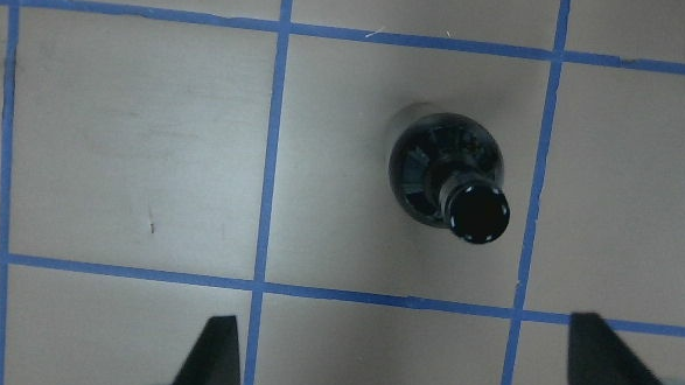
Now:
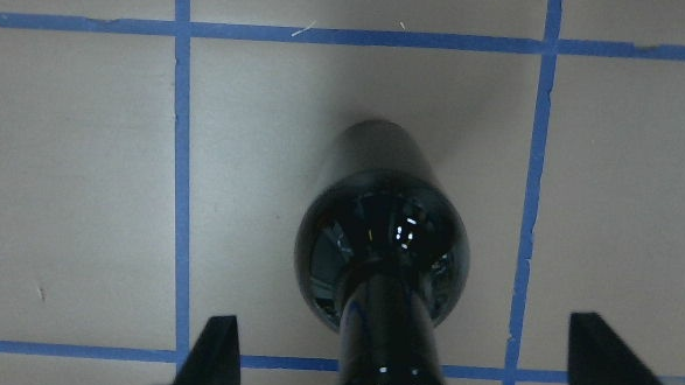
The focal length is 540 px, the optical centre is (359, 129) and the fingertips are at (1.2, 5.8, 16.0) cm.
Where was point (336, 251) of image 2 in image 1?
[418, 163]
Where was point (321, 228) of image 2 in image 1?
[407, 152]
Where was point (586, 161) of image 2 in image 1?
[582, 145]
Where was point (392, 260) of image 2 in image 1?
[463, 162]
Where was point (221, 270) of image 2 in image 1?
[296, 215]
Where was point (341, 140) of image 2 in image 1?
[398, 117]
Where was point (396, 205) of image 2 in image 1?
[458, 134]
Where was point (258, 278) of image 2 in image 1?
[324, 223]
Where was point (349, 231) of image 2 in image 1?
[427, 151]
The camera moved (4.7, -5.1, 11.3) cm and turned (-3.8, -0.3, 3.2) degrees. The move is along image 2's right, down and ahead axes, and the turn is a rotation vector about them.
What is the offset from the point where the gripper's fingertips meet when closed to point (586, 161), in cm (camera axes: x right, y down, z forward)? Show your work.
In image 1: (582, 145)
Lens distortion: small
With the camera's turn undone = (582, 145) rotated by (3.8, 0.3, -3.2) degrees = (585, 97)
Disparity in y = 97 - 161 = -64 px
Pixels from centre = 97 - 129 = -32 px
Depth = (focal length * move down - pixels from centre * move ahead) / disparity = (540 * (-5.1) - (-32) * 11.3) / (-64) = (-2754 - (-361.6)) / (-64) = -2392.4 / (-64) = 37.4 cm
Right of the camera = (x - centre x) * depth / focal length = (586 - 359) * 37.4 / 540 = 15.7 cm
Down from the camera = (y - centre y) * depth / focal length = (161 - 129) * 37.4 / 540 = 2.2 cm
Offset = (right, down, depth) - fingertips = (15.7, 2.2, 37.4) - (1.2, 5.8, 16.0) = (14.5, -3.6, 21.4) cm
Would closing now pinch that exact spot? no
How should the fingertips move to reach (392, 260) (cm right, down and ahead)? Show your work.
In image 1: (463, 162)
Lens distortion: small
With the camera's turn undone = (463, 162) rotated by (3.8, 0.3, -3.2) degrees = (466, 120)
Disparity in y = 120 - 260 = -140 px
Pixels from centre = 120 - 129 = -9 px
Depth = (focal length * move down - pixels from centre * move ahead) / disparity = (540 * (-5.1) - (-9) * 11.3) / (-140) = (-2754 - (-101.7)) / (-140) = -2652.3 / (-140) = 18.9 cm
Right of the camera = (x - centre x) * depth / focal length = (392 - 359) * 18.9 / 540 = 1.2 cm
Down from the camera = (y - centre y) * depth / focal length = (260 - 129) * 18.9 / 540 = 4.6 cm
Offset = (right, down, depth) - fingertips = (1.2, 4.6, 18.9) - (1.2, 5.8, 16.0) = (0.0, -1.2, 2.9) cm
Would closing now pinch that exact spot? no
